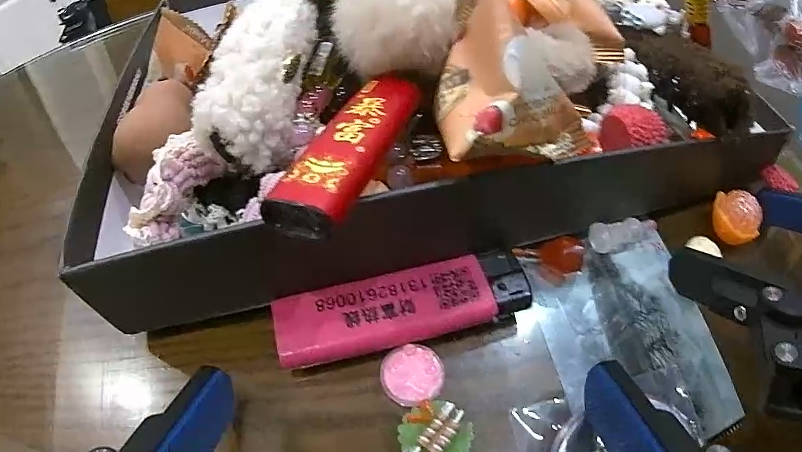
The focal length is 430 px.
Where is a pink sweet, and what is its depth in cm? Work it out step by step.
Pixel: (411, 371)
Opposite edges: (383, 389), (441, 361)
Apparent span = sqrt((441 - 383)^2 + (389 - 361)^2) = 64 px
Physical span: about 1.8 cm
Distance from the camera = focal length * physical span / apparent span = 430 * 1.8 / 64 = 12.1 cm
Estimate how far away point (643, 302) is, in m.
0.140
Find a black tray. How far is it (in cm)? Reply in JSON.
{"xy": [255, 269], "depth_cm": 11.1}
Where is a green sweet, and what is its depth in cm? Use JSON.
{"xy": [435, 435], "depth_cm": 10.4}
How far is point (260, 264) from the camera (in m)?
0.110
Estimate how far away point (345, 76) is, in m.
0.141
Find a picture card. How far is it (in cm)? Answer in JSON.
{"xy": [654, 327], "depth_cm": 13.5}
